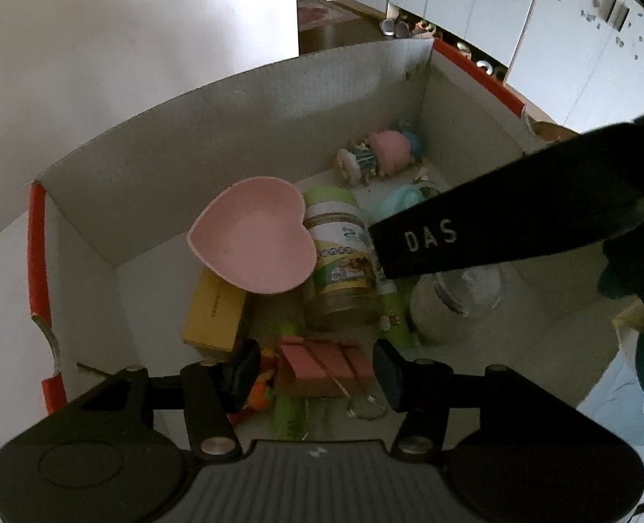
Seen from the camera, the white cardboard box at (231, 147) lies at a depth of 19.8 centimetres.
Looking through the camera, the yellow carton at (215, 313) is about 17.6 centimetres away.
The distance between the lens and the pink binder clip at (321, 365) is 16.6 centimetres.
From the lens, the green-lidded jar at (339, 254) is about 18.1 centimetres away.
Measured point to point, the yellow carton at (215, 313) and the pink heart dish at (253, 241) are 4.5 centimetres apart.
